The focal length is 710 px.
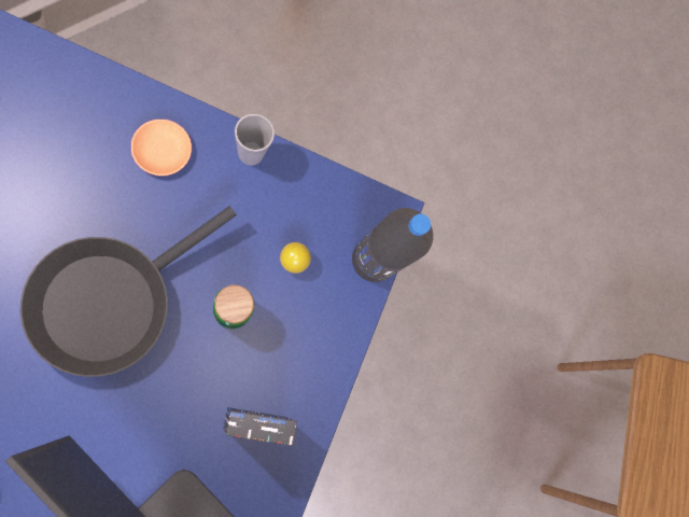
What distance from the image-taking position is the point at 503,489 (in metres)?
2.182

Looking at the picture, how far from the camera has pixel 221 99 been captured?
7.318ft

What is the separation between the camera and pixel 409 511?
6.948 feet

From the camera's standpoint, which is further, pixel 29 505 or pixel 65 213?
pixel 65 213

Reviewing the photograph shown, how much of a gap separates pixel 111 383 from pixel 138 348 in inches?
3.03

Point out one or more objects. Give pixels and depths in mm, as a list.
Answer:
- bowl (160, 147): 1322 mm
- ball (295, 257): 1280 mm
- cup (253, 137): 1336 mm
- box (259, 427): 1088 mm

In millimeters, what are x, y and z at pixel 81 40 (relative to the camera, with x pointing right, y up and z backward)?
(-806, 668, -2180)

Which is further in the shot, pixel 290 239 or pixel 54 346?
pixel 290 239

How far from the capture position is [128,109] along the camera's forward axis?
1327 millimetres

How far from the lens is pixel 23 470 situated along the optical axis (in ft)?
2.497

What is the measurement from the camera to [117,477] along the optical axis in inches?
47.77

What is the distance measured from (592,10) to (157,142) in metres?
1.863

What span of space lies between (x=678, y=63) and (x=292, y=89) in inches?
55.80

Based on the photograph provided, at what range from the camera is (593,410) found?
2.281m

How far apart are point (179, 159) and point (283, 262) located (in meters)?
0.275

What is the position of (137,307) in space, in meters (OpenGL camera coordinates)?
(-0.368, -0.087, -1.264)

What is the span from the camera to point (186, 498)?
47.99 inches

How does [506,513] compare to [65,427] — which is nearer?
[65,427]
